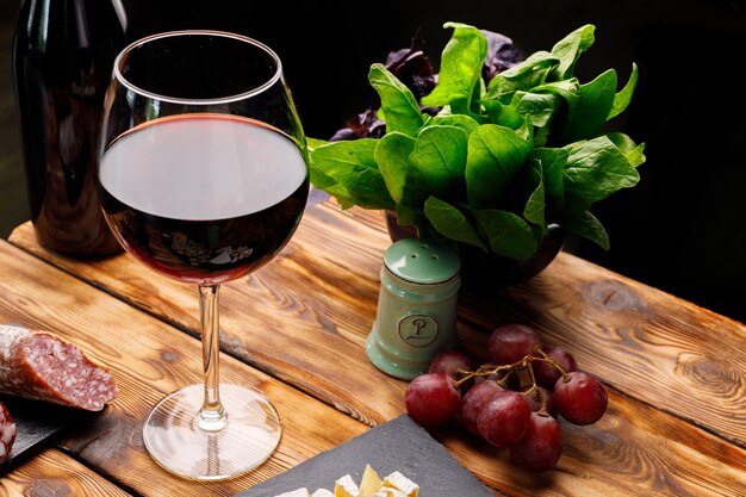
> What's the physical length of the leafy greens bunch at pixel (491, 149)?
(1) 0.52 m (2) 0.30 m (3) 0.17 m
(3) 0.17 m
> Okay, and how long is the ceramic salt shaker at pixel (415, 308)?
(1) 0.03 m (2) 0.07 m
(2) 0.07 m
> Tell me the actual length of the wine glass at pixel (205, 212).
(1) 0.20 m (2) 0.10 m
(1) 0.20 m
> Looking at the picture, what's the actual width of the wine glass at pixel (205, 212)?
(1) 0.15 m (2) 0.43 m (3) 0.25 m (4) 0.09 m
(4) 0.09 m
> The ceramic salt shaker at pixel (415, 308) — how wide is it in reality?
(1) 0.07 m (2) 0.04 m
(2) 0.04 m
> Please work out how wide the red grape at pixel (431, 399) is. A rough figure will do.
0.03 m.
